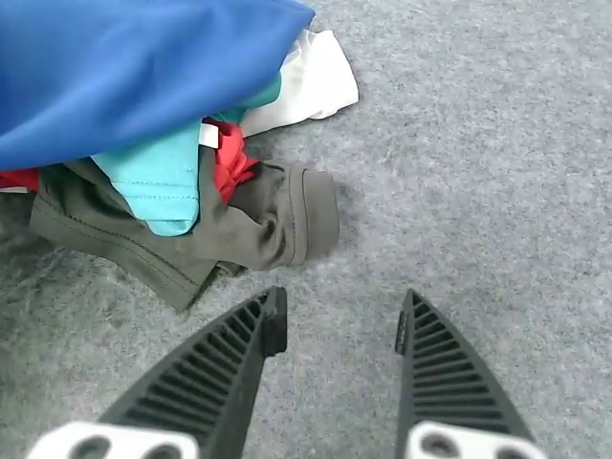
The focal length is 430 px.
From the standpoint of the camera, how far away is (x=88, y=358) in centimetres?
24.0

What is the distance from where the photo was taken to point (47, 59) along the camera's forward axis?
0.20 metres

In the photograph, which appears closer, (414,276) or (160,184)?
(160,184)

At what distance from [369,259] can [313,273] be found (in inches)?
1.44

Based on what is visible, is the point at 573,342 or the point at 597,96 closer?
the point at 573,342

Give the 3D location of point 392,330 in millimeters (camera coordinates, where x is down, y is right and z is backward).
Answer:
(58, 45, -249)

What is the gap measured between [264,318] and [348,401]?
0.451 ft

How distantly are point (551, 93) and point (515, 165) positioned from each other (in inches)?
3.19

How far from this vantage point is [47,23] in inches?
7.76

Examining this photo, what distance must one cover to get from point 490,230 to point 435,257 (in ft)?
0.14

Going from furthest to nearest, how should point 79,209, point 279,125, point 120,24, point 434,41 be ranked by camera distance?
point 434,41 > point 279,125 > point 79,209 > point 120,24

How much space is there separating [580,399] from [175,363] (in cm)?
23.2

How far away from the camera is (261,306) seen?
0.12 m

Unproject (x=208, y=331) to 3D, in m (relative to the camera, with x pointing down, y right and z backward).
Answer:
(0.025, -0.026, -0.105)

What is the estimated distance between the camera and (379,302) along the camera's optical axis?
257 millimetres

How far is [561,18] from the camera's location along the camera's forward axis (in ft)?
1.24

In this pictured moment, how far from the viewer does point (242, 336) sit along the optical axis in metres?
0.11

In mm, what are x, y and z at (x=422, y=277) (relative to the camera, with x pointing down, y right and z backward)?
(29, 66, -264)

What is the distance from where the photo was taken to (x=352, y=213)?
0.933ft

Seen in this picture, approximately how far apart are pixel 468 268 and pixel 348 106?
149mm

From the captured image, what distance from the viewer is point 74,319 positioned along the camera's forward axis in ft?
0.82

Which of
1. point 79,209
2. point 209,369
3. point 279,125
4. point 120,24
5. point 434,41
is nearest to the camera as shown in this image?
point 209,369

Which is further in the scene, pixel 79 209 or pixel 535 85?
pixel 535 85
